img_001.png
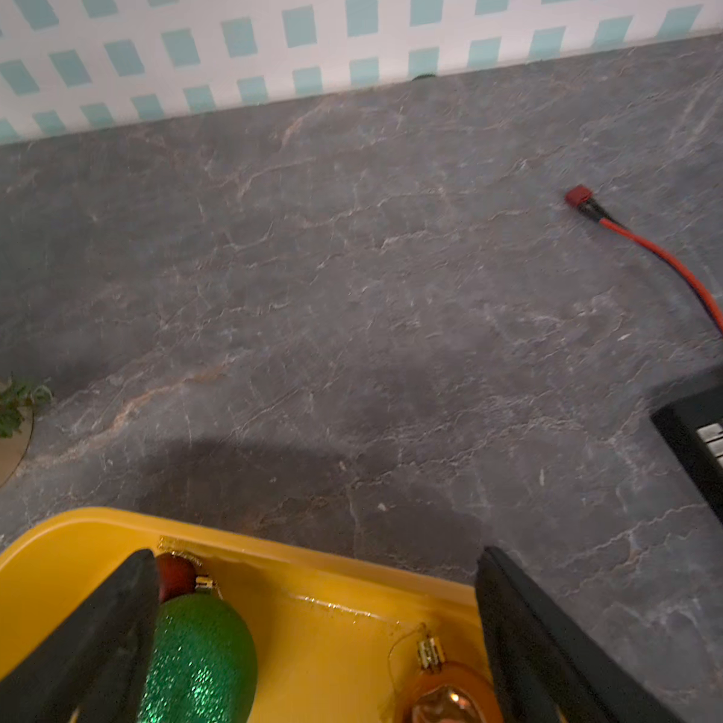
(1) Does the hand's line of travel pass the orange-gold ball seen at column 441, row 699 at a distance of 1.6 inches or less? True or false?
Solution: False
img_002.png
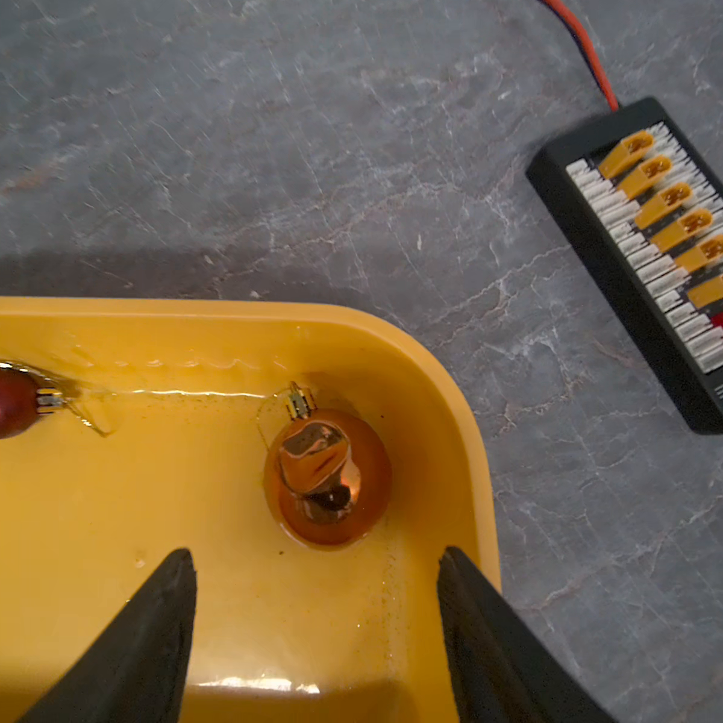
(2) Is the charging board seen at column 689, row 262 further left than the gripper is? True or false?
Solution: False
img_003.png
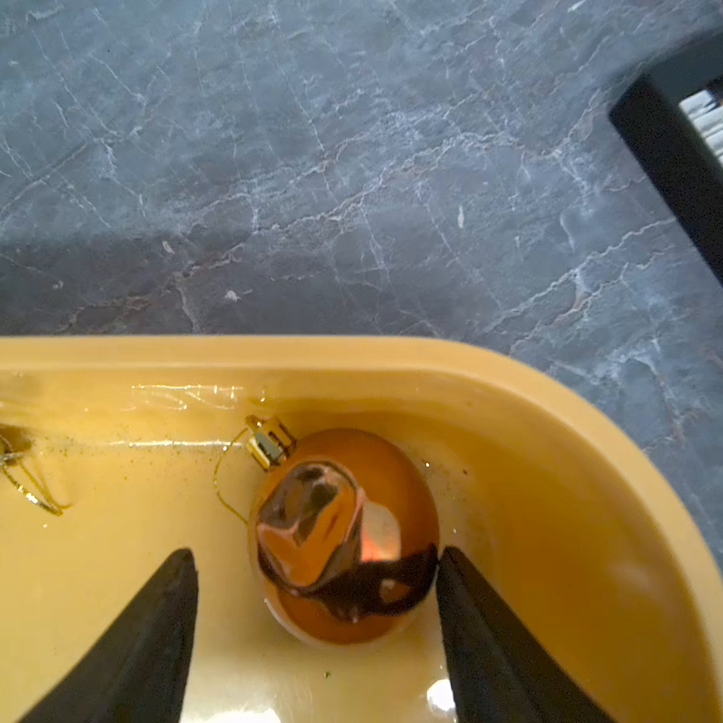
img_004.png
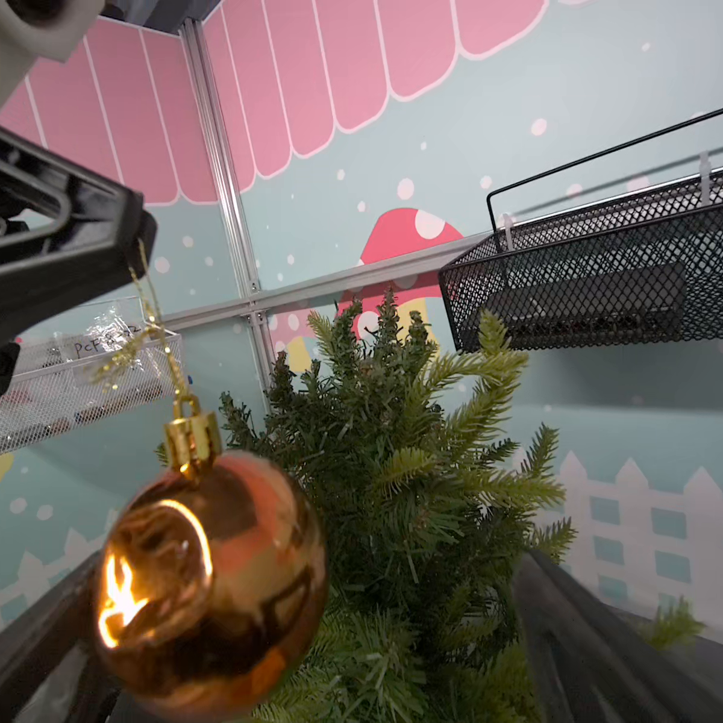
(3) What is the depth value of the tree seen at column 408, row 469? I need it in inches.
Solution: 6.8 inches
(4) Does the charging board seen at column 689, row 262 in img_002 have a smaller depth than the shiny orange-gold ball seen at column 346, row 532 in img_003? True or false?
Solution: False
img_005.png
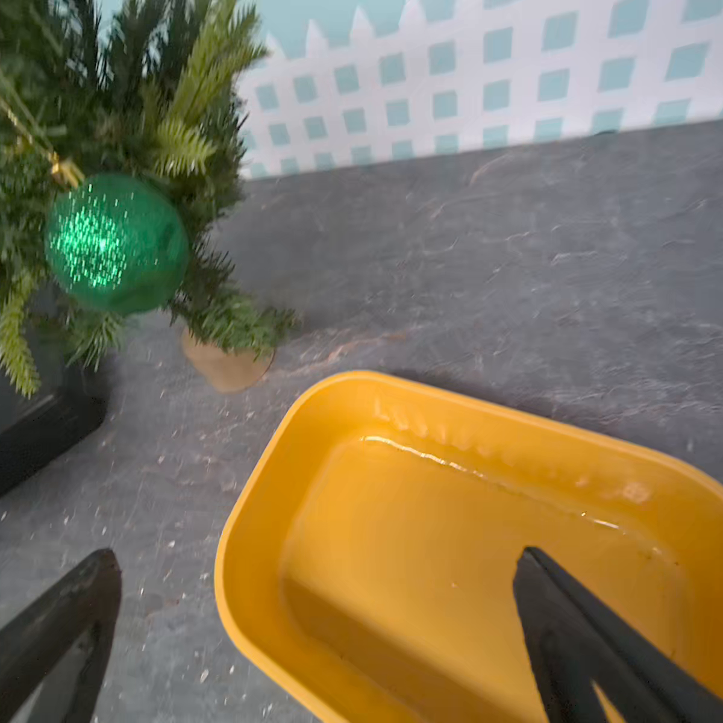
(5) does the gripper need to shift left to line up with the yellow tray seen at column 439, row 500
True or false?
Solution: False
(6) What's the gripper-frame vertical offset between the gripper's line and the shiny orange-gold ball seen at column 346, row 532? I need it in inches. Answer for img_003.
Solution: Up 0.6 inches
